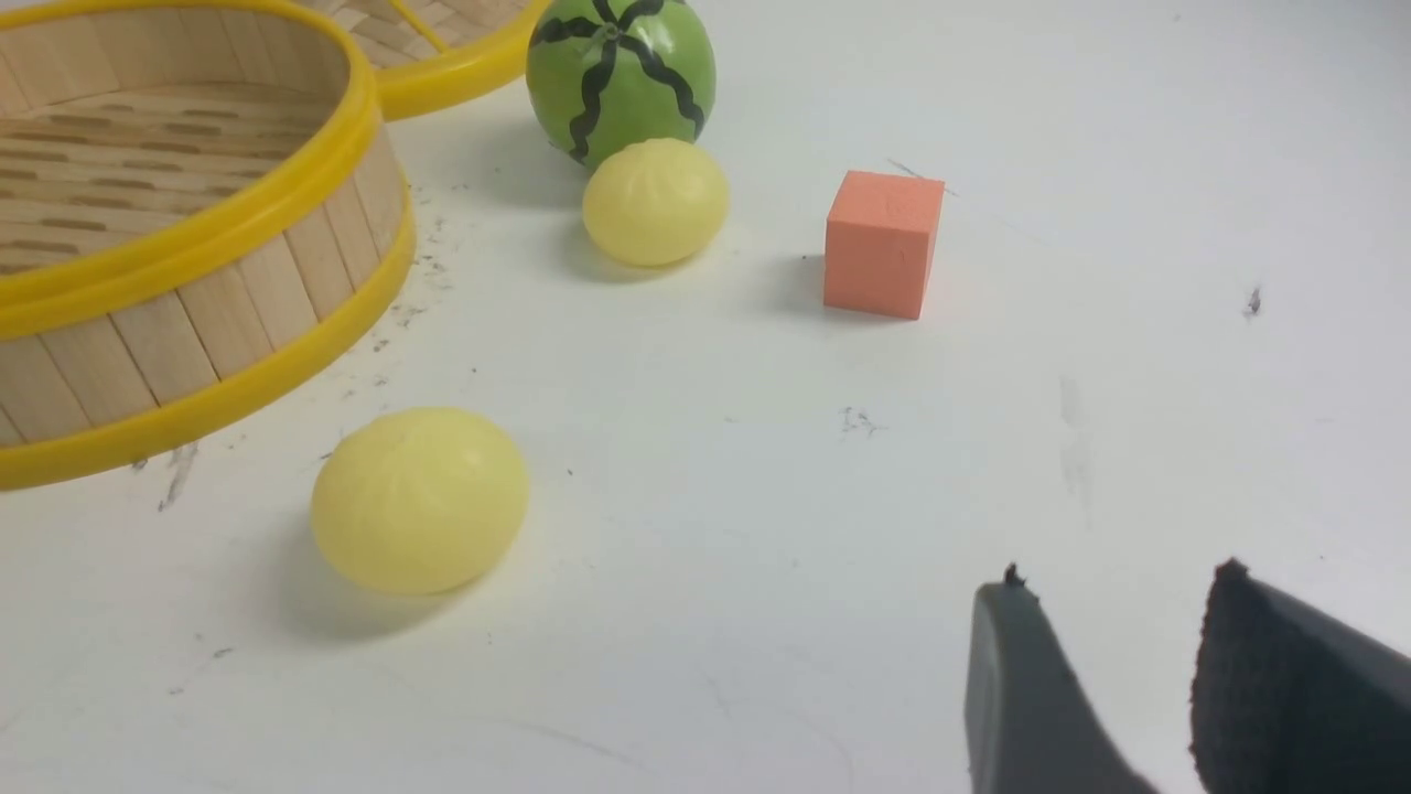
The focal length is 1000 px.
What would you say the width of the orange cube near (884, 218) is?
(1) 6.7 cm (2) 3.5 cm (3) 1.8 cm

(2)

